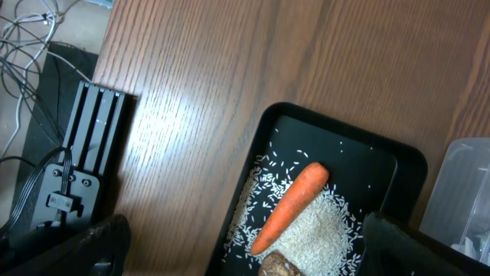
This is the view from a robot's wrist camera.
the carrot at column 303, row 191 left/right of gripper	right
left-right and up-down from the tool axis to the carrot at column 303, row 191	right 6.4 centimetres, down 10.5 centimetres
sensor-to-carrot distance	28.1 centimetres
